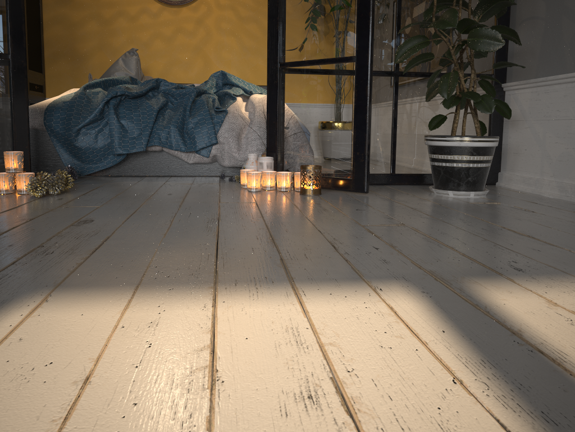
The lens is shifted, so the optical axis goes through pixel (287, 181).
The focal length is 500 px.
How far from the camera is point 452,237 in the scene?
4.91 ft

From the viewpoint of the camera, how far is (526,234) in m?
1.55

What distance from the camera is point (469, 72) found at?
289 cm

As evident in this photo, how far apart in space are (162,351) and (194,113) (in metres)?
2.57

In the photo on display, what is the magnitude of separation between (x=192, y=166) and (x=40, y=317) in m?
2.43

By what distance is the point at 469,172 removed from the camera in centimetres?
239

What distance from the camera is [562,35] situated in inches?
95.6

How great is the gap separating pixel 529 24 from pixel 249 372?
106 inches

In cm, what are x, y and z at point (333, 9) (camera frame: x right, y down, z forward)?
(23, -85, 247)

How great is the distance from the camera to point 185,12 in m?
5.18

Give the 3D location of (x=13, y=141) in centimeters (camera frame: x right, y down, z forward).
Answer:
(-141, -21, 255)

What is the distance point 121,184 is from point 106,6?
10.2ft

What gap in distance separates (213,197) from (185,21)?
347cm

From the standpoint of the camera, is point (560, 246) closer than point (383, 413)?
No

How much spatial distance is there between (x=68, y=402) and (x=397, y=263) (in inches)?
32.0

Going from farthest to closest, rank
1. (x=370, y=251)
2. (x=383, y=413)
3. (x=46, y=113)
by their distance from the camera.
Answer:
(x=46, y=113) > (x=370, y=251) > (x=383, y=413)

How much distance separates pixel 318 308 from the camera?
89 cm

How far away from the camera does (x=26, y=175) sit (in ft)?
7.41

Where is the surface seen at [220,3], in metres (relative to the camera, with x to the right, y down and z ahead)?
(-0.70, -1.87, 5.22)

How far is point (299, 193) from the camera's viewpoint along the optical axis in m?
2.48

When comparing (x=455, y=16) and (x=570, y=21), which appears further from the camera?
(x=570, y=21)

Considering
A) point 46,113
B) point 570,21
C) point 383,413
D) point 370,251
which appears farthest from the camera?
point 46,113

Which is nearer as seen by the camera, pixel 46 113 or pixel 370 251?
pixel 370 251
